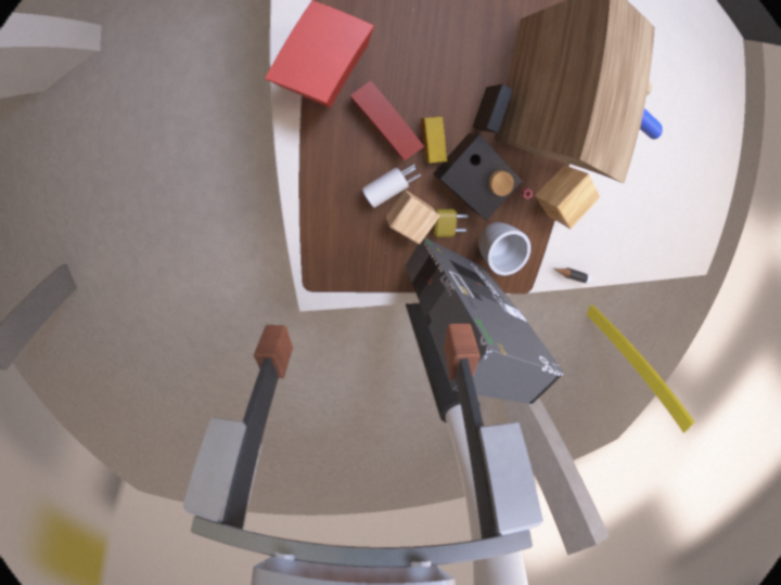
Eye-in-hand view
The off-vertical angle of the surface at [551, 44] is 0°.
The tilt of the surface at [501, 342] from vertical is 0°.
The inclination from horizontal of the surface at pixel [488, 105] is 89°.
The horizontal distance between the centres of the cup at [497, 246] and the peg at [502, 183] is 3.6 inches.
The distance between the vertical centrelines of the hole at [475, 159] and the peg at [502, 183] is 1.6 inches.
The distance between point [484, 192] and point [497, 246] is 3.9 inches.
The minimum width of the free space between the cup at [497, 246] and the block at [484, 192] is 0.8 inches.
